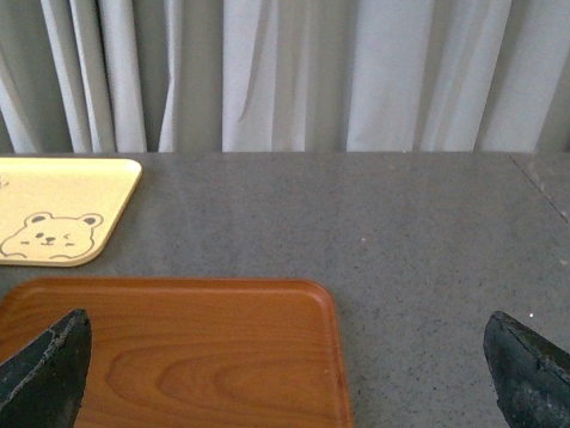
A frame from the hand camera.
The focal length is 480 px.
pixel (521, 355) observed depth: 9.0cm
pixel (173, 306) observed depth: 43.0cm
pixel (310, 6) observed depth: 58.7cm
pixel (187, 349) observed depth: 38.8cm
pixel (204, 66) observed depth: 64.4cm
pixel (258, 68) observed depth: 61.8cm
